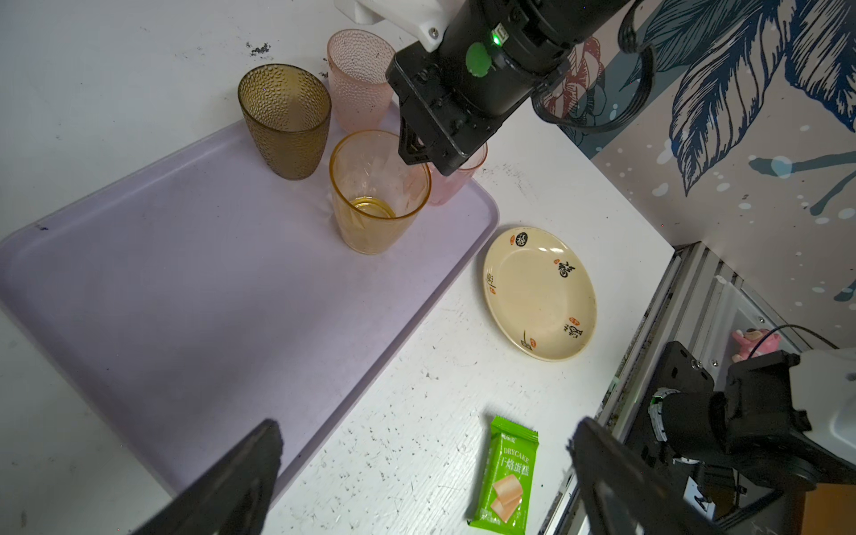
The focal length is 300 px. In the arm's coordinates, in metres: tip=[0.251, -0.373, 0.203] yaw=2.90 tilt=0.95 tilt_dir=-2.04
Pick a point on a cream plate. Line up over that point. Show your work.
Cream plate: at (539, 292)
Going straight down, the gripper lands at: (356, 423)
Error right in the picture ≈ 0.204 m
Error up in the picture ≈ 0.129 m
Picture right, in the arm's axes = (cos(yaw), sin(yaw)) = (cos(2.90), sin(2.90)) = (-0.971, 0.239)
Picture up, in the arm's axes = (-sin(yaw), cos(yaw)) = (-0.239, -0.971)
Move = error right * picture right + error up * picture up = 0.204 * (-0.971, 0.239) + 0.129 * (-0.239, -0.971) = (-0.229, -0.077) m
Goal = tip + move = (0.251, -0.373) + (-0.229, -0.077) = (0.022, -0.450) m
Distance to move = sqrt((-0.229)^2 + (-0.077)^2) = 0.242 m
Lined up already (within 0.02 m)? 0.242 >= 0.02, so no
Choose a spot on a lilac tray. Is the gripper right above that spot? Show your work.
Lilac tray: at (191, 292)
Going straight down, the gripper lands at: (356, 423)
Error right in the picture ≈ -0.145 m
Error up in the picture ≈ 0.093 m
Picture right, in the arm's axes = (cos(yaw), sin(yaw)) = (cos(2.90), sin(2.90)) = (-0.971, 0.239)
Picture up, in the arm's axes = (-sin(yaw), cos(yaw)) = (-0.239, -0.971)
Move = error right * picture right + error up * picture up = -0.145 * (-0.971, 0.239) + 0.093 * (-0.239, -0.971) = (0.119, -0.125) m
Goal = tip + move = (0.251, -0.373) + (0.119, -0.125) = (0.370, -0.498) m
Distance to move = sqrt(0.119^2 + (-0.125)^2) = 0.173 m
Lined up (within 0.02 m)? 0.173 >= 0.02, so no
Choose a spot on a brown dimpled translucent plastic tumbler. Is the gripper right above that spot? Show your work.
Brown dimpled translucent plastic tumbler: at (283, 99)
Going straight down, the gripper lands at: (356, 423)
Error right in the picture ≈ -0.102 m
Error up in the picture ≈ 0.266 m
Picture right, in the arm's axes = (cos(yaw), sin(yaw)) = (cos(2.90), sin(2.90)) = (-0.971, 0.239)
Picture up, in the arm's axes = (-sin(yaw), cos(yaw)) = (-0.239, -0.971)
Move = error right * picture right + error up * picture up = -0.102 * (-0.971, 0.239) + 0.266 * (-0.239, -0.971) = (0.035, -0.283) m
Goal = tip + move = (0.251, -0.373) + (0.035, -0.283) = (0.286, -0.656) m
Distance to move = sqrt(0.035^2 + (-0.283)^2) = 0.285 m
Lined up (within 0.02 m)? 0.285 >= 0.02, so no
